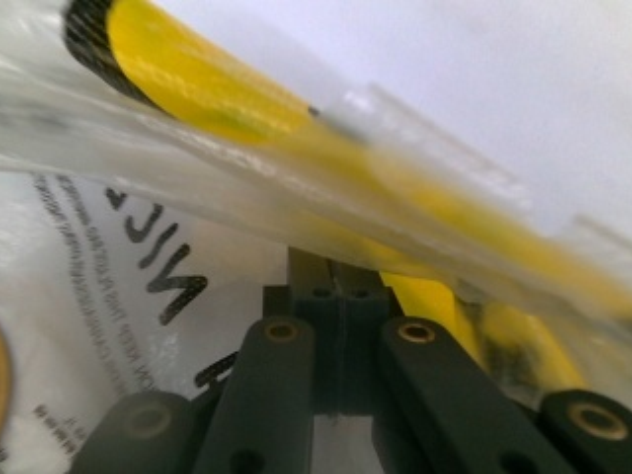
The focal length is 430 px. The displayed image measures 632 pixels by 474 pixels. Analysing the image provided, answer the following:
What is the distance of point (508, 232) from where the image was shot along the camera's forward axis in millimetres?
98

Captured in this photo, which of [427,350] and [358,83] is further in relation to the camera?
[358,83]

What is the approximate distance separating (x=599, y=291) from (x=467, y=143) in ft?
0.17

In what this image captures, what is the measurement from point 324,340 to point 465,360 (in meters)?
0.03

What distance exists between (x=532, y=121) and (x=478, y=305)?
64 mm

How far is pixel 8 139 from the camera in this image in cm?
11.4

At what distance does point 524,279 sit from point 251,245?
7.0cm

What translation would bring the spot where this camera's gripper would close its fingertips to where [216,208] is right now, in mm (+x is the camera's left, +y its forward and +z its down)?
(28, 6, -14)

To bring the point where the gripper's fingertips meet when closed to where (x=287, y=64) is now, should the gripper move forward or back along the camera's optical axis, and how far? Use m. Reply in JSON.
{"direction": "forward", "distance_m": 0.024}

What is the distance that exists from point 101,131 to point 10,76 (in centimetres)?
2.5

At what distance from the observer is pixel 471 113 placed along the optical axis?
13.1 centimetres

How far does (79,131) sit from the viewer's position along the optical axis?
11.4 centimetres

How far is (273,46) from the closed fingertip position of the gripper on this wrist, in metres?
0.07

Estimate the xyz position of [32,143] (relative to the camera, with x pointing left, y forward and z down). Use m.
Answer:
(0.080, 0.115, -0.027)

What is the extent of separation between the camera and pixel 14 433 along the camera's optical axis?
0.347 feet

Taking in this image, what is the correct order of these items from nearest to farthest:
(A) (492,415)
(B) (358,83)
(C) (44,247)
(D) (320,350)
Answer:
(A) (492,415)
(D) (320,350)
(C) (44,247)
(B) (358,83)

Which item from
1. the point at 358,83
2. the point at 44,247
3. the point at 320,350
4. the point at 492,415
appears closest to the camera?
the point at 492,415

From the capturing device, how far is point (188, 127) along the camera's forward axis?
0.361ft

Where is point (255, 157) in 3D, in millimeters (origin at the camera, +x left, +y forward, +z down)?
(16, 111, -21)

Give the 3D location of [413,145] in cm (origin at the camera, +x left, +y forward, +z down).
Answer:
(-2.4, 11.1, -2.3)

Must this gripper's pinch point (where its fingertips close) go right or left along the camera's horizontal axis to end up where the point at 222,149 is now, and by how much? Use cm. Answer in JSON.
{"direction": "left", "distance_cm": 2.5}

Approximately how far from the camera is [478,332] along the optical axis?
97 mm

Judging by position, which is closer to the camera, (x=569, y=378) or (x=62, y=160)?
(x=569, y=378)

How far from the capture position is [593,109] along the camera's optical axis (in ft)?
0.43

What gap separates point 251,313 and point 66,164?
6.7 centimetres

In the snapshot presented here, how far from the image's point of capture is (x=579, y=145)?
0.13 metres

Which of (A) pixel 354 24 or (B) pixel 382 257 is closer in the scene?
(B) pixel 382 257
